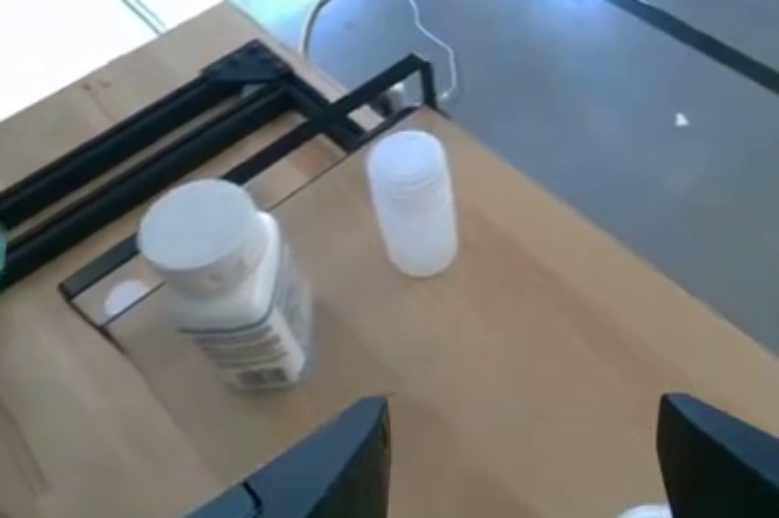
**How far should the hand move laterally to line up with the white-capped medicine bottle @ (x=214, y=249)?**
9.5 centimeters left

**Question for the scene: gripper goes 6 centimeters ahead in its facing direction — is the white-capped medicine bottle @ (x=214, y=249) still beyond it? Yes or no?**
Yes

